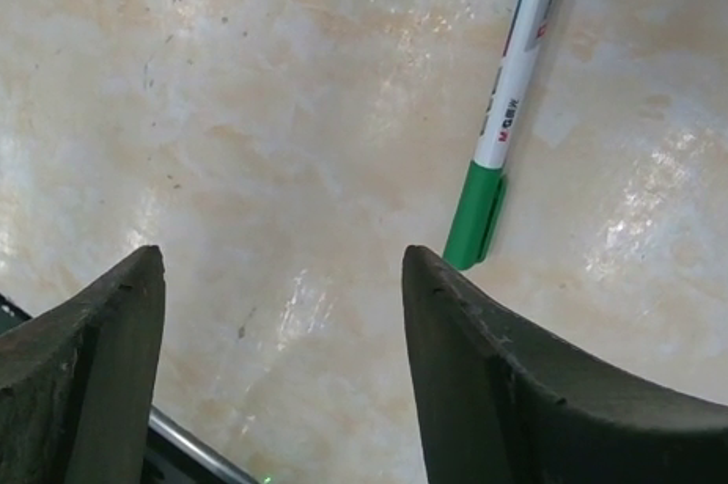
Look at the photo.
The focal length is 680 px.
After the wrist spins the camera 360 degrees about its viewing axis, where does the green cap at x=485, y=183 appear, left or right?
right
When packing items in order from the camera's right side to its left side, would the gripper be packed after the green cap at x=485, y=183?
yes
